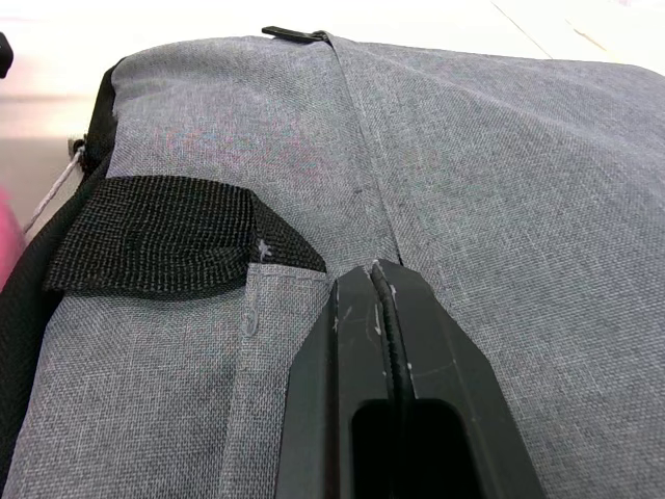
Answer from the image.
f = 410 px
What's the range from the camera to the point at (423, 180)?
about 11.3 centimeters
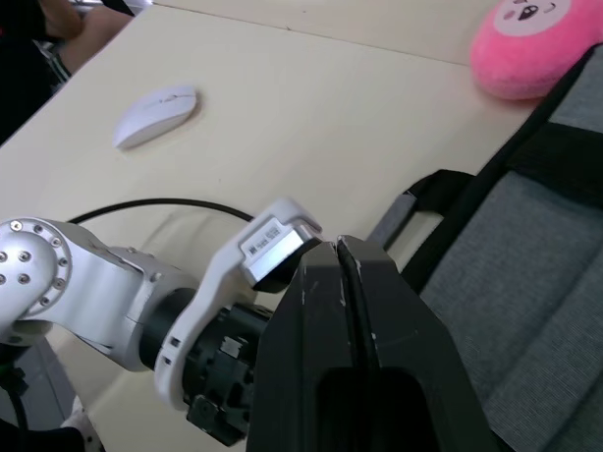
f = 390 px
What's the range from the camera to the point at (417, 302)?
about 6.9 centimeters
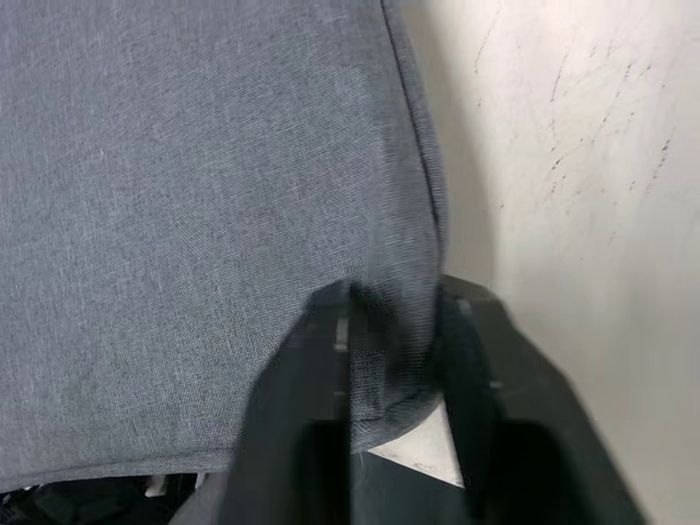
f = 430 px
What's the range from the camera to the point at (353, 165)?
about 9.4 centimeters
